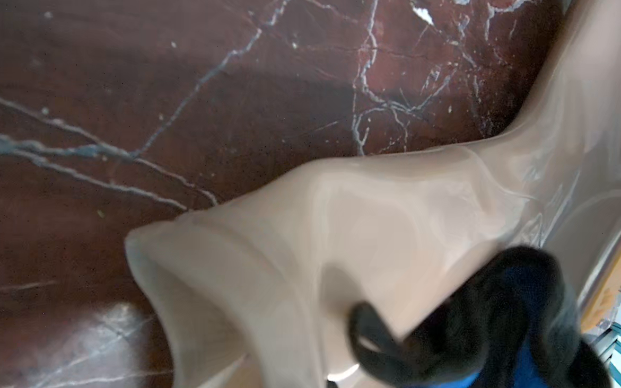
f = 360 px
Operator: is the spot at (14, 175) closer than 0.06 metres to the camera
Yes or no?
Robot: No.
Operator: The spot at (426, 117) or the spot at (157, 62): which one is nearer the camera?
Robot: The spot at (157, 62) is in front.
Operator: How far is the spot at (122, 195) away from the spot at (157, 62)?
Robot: Approximately 0.035 metres.
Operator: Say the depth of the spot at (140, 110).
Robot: Its depth is about 0.096 metres.
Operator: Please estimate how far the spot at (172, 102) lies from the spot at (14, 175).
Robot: They're about 0.041 metres apart.
